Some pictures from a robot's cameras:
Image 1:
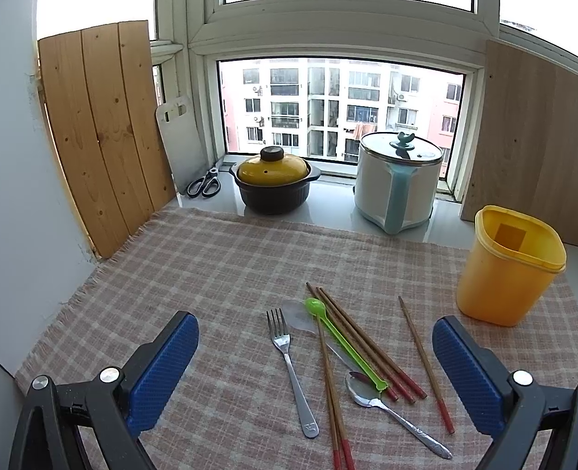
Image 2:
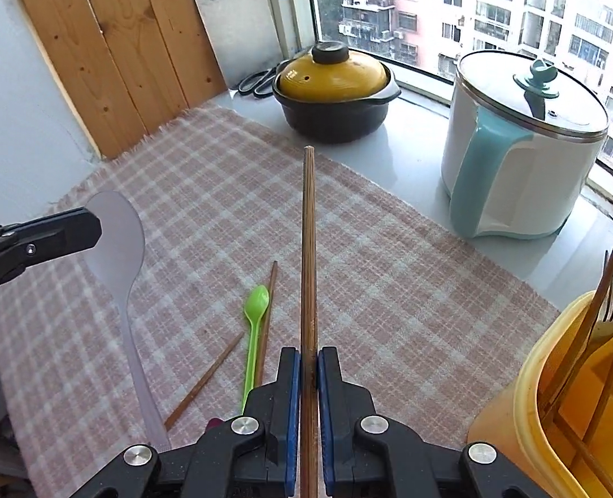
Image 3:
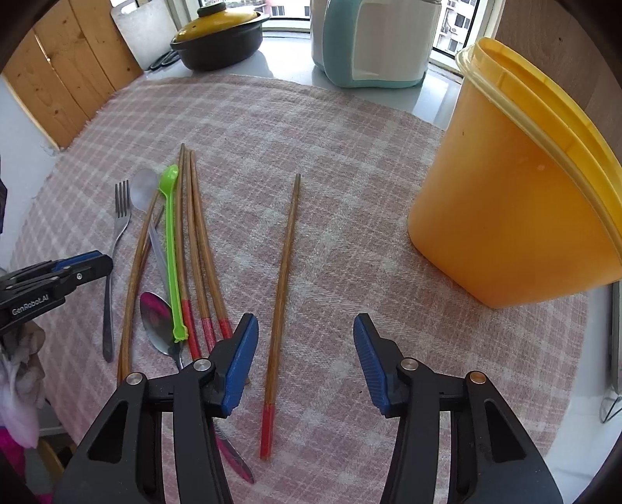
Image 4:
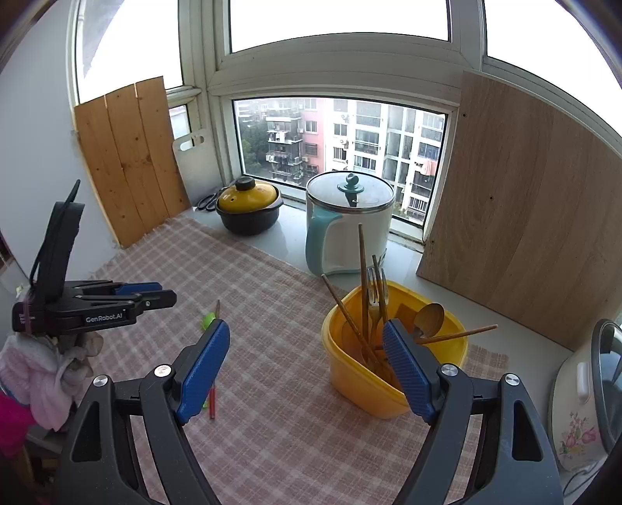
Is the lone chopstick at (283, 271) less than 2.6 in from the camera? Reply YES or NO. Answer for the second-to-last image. NO
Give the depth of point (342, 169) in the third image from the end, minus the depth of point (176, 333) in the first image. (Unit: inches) 13.0 in
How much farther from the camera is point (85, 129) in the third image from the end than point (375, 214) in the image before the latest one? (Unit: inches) 11.8 in
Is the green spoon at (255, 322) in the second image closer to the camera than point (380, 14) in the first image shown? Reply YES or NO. YES
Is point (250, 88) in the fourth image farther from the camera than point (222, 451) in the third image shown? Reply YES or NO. YES
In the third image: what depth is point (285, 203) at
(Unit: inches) 7.3 in
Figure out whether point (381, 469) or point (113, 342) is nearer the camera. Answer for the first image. point (381, 469)
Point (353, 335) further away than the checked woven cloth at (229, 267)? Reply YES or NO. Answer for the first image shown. NO
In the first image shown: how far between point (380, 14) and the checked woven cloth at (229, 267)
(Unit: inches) 22.9 in
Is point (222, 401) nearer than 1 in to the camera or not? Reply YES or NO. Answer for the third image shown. NO
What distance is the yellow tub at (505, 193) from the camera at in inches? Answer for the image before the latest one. 2.7 in
